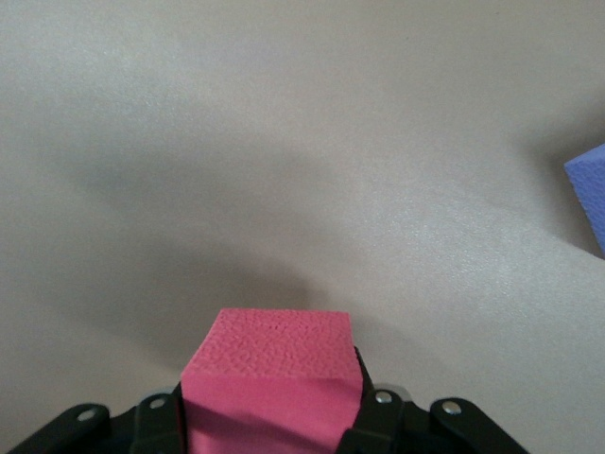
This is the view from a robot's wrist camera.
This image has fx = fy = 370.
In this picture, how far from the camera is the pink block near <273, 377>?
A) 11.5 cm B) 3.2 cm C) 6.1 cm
A)
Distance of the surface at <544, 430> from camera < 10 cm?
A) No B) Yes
A)
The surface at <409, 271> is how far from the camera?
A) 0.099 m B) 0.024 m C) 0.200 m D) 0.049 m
C)
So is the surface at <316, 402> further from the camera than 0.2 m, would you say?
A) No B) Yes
A)
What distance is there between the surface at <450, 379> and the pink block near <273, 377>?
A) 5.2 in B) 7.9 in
A)
